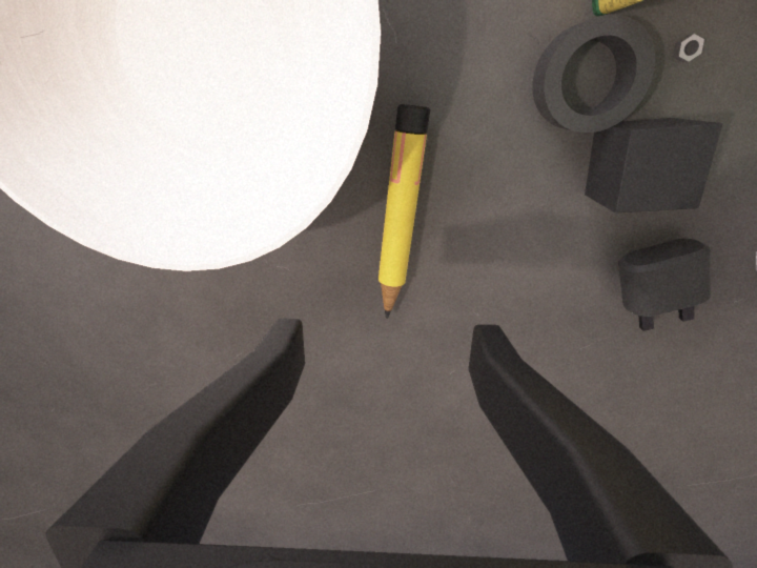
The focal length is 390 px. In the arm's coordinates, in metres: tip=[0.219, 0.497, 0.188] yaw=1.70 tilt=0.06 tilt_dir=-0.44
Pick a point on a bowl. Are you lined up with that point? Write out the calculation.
Bowl: pixel (183, 120)
Where the gripper would land: (394, 255)
Gap right in the picture ≈ -0.115 m
Gap up in the picture ≈ 0.068 m
Picture right, in the arm's axes = (cos(yaw), sin(yaw)) = (cos(1.70), sin(1.70)) = (-0.129, 0.992)
Picture up, in the arm's axes = (-sin(yaw), cos(yaw)) = (-0.992, -0.129)
Move = gap right × picture right + gap up × picture up = -0.115 × (-0.129, 0.992) + 0.068 × (-0.992, -0.129) = (-0.053, -0.123) m
New position = tip + move = (0.219, 0.497) + (-0.053, -0.123) = (0.166, 0.374) m
Distance to move = √((-0.053)² + (-0.123)²) = 0.134 m
Lined up (within 0.02 m)? 0.134 ≥ 0.02, so no
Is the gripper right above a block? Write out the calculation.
Block: pixel (652, 164)
Where the gripper would land: (394, 255)
Gap right in the picture ≈ 0.114 m
Gap up in the picture ≈ 0.057 m
Picture right, in the arm's axes = (cos(yaw), sin(yaw)) = (cos(1.70), sin(1.70)) = (-0.129, 0.992)
Picture up, in the arm's axes = (-sin(yaw), cos(yaw)) = (-0.992, -0.129)
Move = gap right × picture right + gap up × picture up = 0.114 × (-0.129, 0.992) + 0.057 × (-0.992, -0.129) = (-0.071, 0.106) m
New position = tip + move = (0.219, 0.497) + (-0.071, 0.106) = (0.148, 0.603) m
Distance to move = √((-0.071)² + 0.106²) = 0.128 m
Lined up (within 0.02 m)? 0.128 ≥ 0.02, so no
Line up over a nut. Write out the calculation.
Nut: pixel (694, 51)
Where the gripper would land: (394, 255)
Gap right in the picture ≈ 0.137 m
Gap up in the picture ≈ 0.102 m
Picture right, in the arm's axes = (cos(yaw), sin(yaw)) = (cos(1.70), sin(1.70)) = (-0.129, 0.992)
Picture up, in the arm's axes = (-sin(yaw), cos(yaw)) = (-0.992, -0.129)
Move = gap right × picture right + gap up × picture up = 0.137 × (-0.129, 0.992) + 0.102 × (-0.992, -0.129) = (-0.119, 0.123) m
New position = tip + move = (0.219, 0.497) + (-0.119, 0.123) = (0.100, 0.620) m
Distance to move = √((-0.119)² + 0.123²) = 0.171 m
Lined up before the move (within 0.02 m)? 0.171 ≥ 0.02, so no
